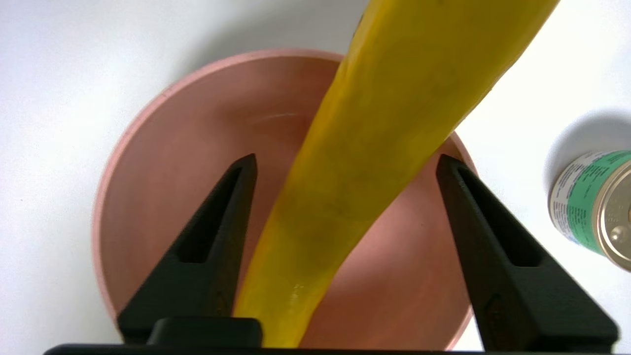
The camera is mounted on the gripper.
Compared with the bowl seen at (x=197, y=147), point (x=81, y=324) is farther from the lens by 4.9cm.
In this image, the depth of the banana seen at (x=374, y=147) is roughly 9.6cm.
Looking through the camera, the green can seen at (x=594, y=206) is about 16.7cm away.
The distance between the lens and point (x=447, y=242) is 15.5cm.
In terms of distance to the camera, between point (x=614, y=193) and point (x=482, y=57) the larger belongs to point (x=614, y=193).
The z-distance from the camera to point (x=114, y=51) is 18.1cm.
